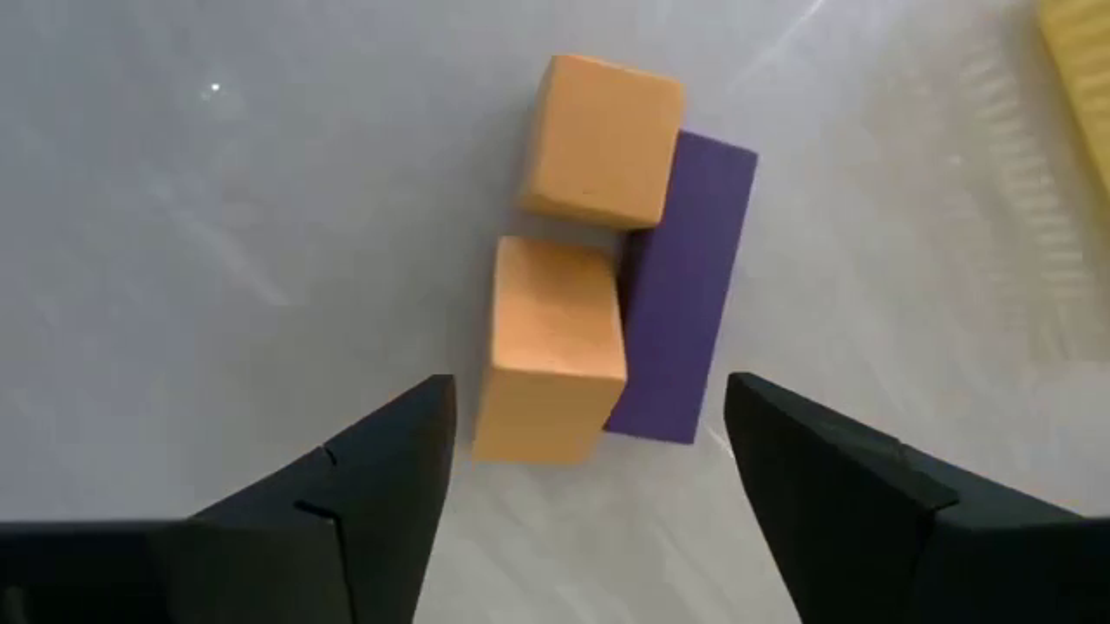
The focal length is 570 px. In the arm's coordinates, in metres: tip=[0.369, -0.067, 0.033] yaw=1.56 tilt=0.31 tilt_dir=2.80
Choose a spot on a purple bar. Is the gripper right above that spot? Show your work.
Purple bar: at (685, 285)
Where the gripper would land: (598, 391)
Gap right in the picture ~ 0.025 m
Gap up in the picture ~ 0.021 m
Picture right, in the arm's axes = (cos(yaw), sin(yaw)) = (cos(1.56), sin(1.56)) = (0.011, 1.000)
Picture up, in the arm's axes = (-sin(yaw), cos(yaw)) = (-1.000, 0.011)
Move = gap right * picture right + gap up * picture up = 0.025 * (0.011, 1.000) + 0.021 * (-1.000, 0.011) = (-0.021, 0.025) m
Target = tip + move = (0.369, -0.067) + (-0.021, 0.025) = (0.348, -0.042) m
Distance to move = sqrt((-0.021)**2 + 0.025**2) = 0.033 m
Lined up (within 0.02 m)? 0.033 >= 0.02, so no
